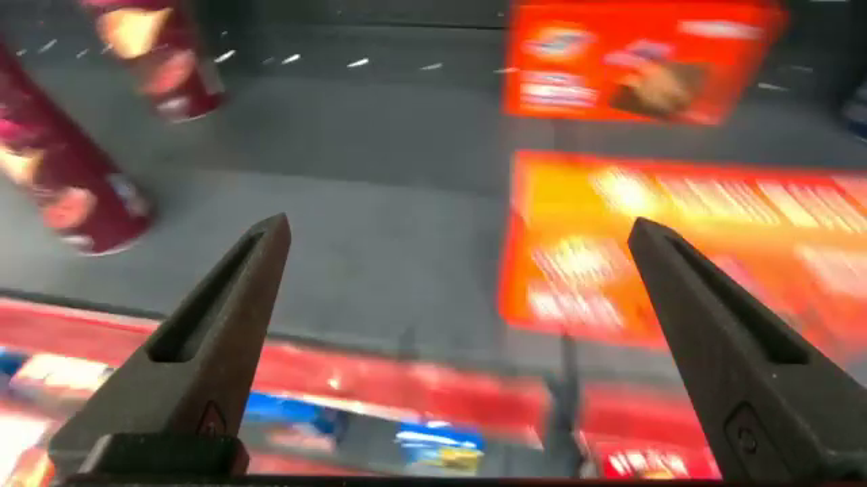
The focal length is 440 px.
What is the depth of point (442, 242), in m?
0.32
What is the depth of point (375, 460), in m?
0.59
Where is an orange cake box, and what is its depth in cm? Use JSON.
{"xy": [618, 60], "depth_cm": 35.1}
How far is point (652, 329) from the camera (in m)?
0.25
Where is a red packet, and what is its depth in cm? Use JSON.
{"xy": [145, 27], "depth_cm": 37.5}
